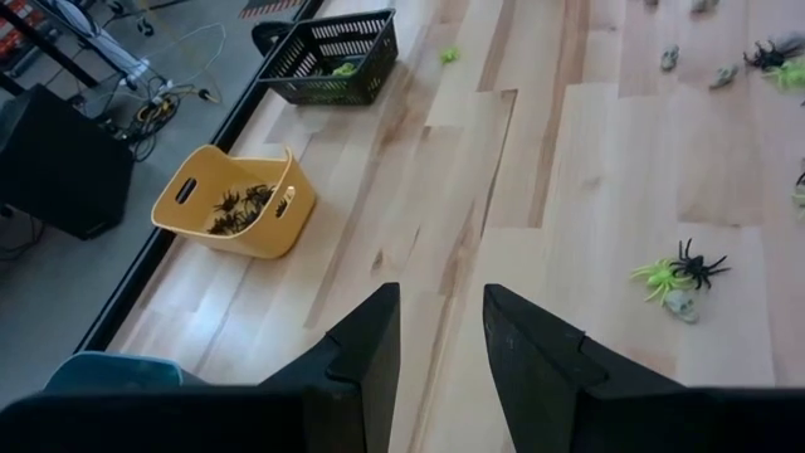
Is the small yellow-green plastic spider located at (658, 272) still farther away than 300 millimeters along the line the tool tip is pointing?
No

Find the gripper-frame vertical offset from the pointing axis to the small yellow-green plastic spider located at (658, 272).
Move the gripper 58 millimeters down.

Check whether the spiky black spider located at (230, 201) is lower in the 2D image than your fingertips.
No.

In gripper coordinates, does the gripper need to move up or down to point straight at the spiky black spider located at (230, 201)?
You'd move down.

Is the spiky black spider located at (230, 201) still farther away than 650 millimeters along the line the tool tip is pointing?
No

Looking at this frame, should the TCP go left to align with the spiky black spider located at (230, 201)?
Yes

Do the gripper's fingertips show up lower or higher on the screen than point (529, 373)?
The gripper's fingertips are higher in the photo.

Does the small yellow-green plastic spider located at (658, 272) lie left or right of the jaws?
Right, as far as I can tell.

